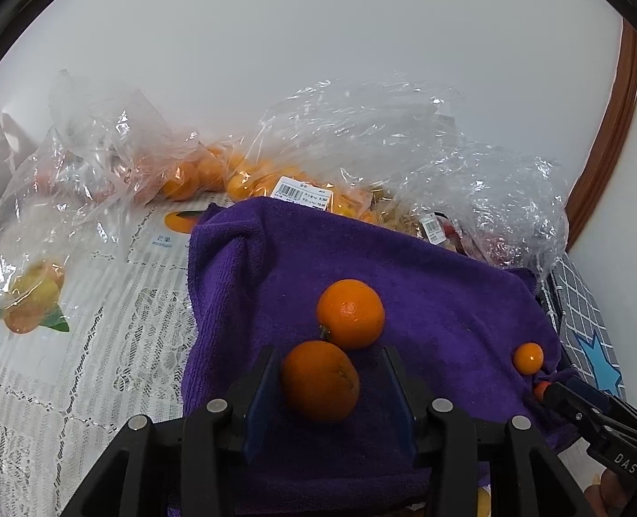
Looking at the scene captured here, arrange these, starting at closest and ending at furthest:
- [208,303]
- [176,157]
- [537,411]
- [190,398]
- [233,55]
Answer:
[190,398] < [208,303] < [537,411] < [176,157] < [233,55]

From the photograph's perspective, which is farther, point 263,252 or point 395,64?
point 395,64

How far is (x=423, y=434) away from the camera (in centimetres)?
6.3

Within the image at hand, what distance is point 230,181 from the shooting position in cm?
27.2

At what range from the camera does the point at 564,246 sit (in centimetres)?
27.3

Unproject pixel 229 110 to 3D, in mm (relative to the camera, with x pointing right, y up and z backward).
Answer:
(-113, 188, -299)

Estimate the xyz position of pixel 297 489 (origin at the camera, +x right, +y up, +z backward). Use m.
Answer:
(-0.008, -0.079, -0.070)

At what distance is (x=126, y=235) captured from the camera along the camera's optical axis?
18.6 centimetres

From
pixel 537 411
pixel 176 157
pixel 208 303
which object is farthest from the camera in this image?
pixel 176 157

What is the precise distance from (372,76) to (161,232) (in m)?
0.315

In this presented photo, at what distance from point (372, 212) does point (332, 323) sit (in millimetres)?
177

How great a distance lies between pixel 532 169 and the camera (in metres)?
0.235

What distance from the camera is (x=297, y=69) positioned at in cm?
28.7

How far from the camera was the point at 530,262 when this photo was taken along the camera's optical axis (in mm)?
309

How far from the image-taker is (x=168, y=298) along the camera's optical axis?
0.524 ft

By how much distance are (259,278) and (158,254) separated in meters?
0.084

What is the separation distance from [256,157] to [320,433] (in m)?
0.260

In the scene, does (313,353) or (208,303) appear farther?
(208,303)

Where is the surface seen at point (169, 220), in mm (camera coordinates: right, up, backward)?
(-133, 36, -219)

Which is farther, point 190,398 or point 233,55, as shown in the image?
point 233,55

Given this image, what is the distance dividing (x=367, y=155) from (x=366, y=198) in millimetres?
60

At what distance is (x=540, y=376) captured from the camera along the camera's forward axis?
181mm

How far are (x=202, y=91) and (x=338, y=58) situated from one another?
17.6 cm
